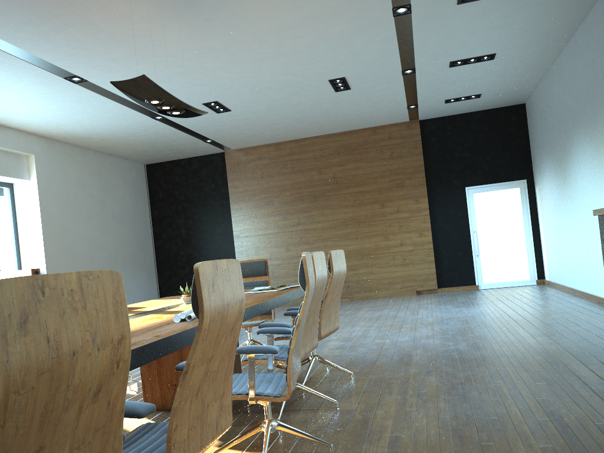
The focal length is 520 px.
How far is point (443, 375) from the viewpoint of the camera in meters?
4.30

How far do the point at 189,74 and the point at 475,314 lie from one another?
5212 mm

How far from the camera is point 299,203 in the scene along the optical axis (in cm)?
1171

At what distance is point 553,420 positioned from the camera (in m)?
3.03

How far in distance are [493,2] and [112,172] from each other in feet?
27.5

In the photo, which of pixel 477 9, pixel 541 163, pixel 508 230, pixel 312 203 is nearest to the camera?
pixel 477 9

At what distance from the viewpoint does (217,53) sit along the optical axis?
650 cm

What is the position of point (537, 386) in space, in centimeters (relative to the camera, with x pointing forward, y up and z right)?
(371, -97, 167)

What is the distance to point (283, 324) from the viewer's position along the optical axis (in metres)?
3.44

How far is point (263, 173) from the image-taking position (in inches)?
468

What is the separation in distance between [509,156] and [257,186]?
5.44 m

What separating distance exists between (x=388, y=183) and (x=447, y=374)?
24.2ft

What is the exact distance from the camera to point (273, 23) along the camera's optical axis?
19.1 ft

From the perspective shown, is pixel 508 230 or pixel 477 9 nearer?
pixel 477 9

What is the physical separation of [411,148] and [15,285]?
10.8 metres

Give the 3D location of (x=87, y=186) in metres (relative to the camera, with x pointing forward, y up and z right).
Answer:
(10.42, 1.28, -4.29)

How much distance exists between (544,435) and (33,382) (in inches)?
105

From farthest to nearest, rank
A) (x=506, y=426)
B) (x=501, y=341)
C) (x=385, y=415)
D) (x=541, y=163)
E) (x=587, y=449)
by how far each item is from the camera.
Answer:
1. (x=541, y=163)
2. (x=501, y=341)
3. (x=385, y=415)
4. (x=506, y=426)
5. (x=587, y=449)

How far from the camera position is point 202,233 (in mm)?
12381

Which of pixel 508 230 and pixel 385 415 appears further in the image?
pixel 508 230

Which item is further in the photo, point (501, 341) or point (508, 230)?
point (508, 230)

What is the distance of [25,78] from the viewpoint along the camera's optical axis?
21.8 feet

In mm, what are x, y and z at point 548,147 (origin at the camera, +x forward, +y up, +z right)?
(9219, 1815, 4345)
